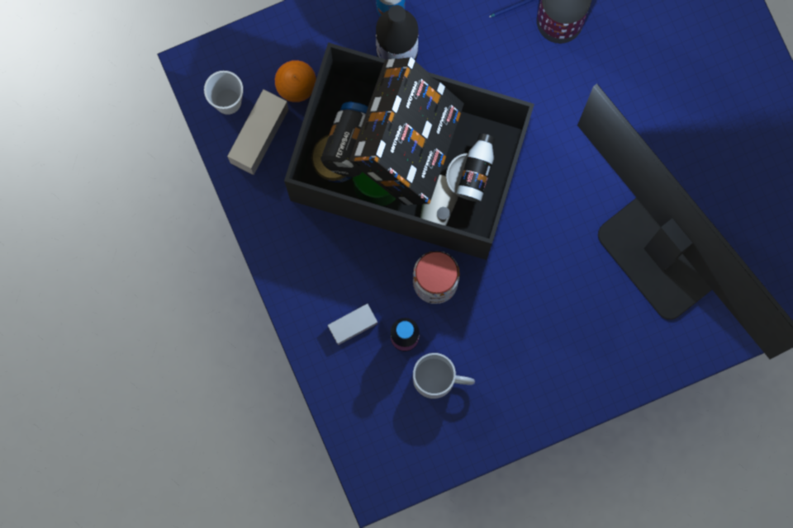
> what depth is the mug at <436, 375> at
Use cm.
401cm.
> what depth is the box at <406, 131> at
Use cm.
381cm.
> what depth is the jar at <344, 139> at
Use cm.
384cm.
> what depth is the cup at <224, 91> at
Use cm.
408cm.
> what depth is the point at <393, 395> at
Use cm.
401cm.
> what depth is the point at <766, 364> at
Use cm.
473cm.
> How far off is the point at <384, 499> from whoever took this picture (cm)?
398cm.
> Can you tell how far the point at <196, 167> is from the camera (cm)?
479cm.
